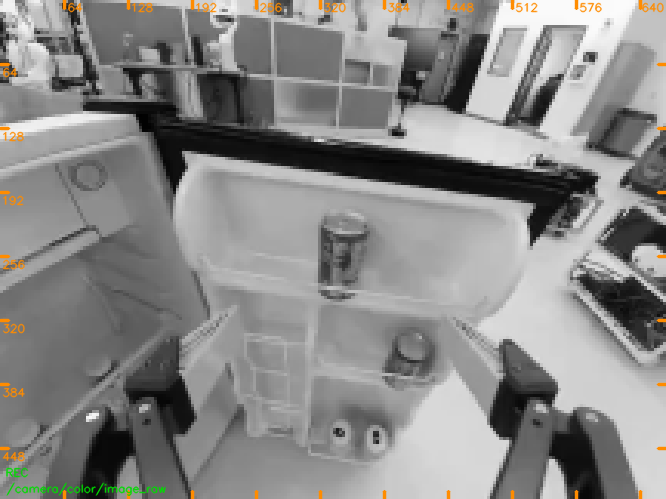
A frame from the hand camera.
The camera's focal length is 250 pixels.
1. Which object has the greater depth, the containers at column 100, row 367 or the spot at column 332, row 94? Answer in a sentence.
The spot at column 332, row 94 is further.
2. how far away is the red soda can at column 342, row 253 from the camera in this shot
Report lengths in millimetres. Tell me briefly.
Somewhere near 275 millimetres.
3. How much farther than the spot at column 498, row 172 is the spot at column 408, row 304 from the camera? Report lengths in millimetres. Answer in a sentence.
I'd say 51 millimetres.
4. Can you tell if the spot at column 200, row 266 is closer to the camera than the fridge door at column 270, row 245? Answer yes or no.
yes
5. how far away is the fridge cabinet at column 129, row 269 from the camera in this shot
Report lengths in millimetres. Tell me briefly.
Somewhere near 477 millimetres.
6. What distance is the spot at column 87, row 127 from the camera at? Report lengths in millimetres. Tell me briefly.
232 millimetres or so.
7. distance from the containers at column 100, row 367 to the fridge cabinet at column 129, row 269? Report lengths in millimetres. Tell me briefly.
Roughly 197 millimetres.
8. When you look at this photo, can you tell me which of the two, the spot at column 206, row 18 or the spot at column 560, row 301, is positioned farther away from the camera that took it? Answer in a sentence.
The spot at column 206, row 18 sits farther back.
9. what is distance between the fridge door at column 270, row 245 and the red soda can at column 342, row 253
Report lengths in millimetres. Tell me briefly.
About 125 millimetres apart.
